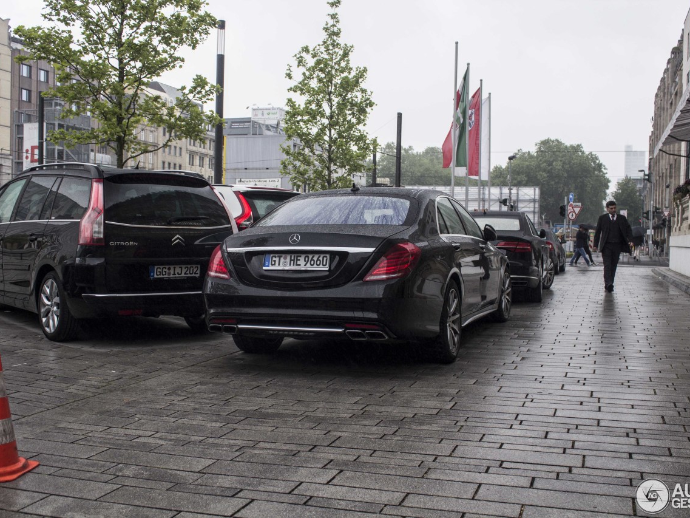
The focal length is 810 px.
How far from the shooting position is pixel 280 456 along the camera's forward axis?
3.92 meters

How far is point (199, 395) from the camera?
539 cm

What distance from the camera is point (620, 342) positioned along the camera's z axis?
8.09 meters

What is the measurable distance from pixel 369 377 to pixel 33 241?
389cm

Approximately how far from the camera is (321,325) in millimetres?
5932

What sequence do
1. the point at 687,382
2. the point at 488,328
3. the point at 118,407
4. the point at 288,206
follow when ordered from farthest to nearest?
the point at 488,328 → the point at 288,206 → the point at 687,382 → the point at 118,407

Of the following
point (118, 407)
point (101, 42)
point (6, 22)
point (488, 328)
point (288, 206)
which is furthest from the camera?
point (6, 22)

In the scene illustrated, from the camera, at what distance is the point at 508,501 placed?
3.27 meters

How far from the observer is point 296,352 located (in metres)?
7.26

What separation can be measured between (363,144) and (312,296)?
26.2m

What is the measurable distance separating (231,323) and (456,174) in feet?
66.9

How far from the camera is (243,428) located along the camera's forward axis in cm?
448

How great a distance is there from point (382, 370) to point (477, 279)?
196 cm

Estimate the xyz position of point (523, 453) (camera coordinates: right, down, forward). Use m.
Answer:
(0.88, 0.96, 3.99)

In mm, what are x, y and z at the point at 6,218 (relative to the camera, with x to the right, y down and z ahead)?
(-3673, -442, 8718)

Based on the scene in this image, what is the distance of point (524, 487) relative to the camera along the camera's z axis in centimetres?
345

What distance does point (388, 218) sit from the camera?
6567 mm

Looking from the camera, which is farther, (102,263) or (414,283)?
(102,263)

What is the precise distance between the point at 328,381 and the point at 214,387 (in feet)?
2.75

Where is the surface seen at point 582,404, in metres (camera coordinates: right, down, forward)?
(1.52, 0.93, 5.17)

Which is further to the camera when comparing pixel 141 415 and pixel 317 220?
pixel 317 220

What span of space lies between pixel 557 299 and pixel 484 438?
1004 centimetres

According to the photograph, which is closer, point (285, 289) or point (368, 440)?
point (368, 440)
